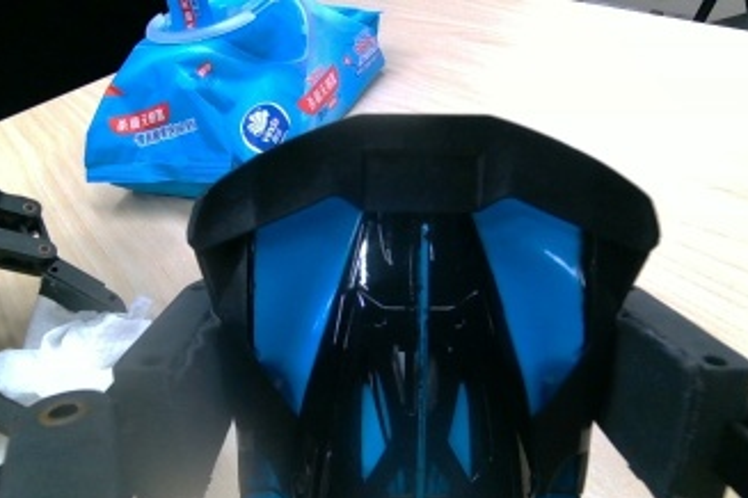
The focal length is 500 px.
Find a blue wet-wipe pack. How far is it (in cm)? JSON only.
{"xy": [241, 74], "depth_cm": 29.5}
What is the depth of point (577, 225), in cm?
6.8
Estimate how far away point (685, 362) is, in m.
0.066
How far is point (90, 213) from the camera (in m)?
0.324
